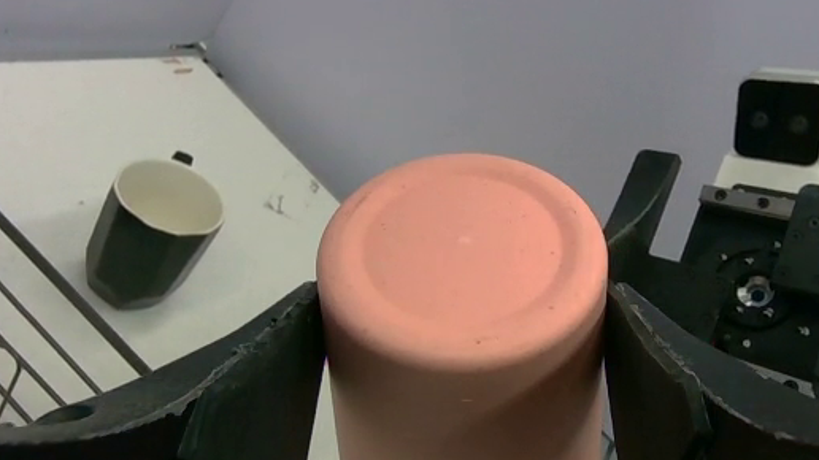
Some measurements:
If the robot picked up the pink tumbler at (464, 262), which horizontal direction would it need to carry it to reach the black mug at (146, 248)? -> Left
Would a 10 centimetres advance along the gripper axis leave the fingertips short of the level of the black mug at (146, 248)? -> Yes
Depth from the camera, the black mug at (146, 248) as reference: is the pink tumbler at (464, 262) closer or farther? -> Closer
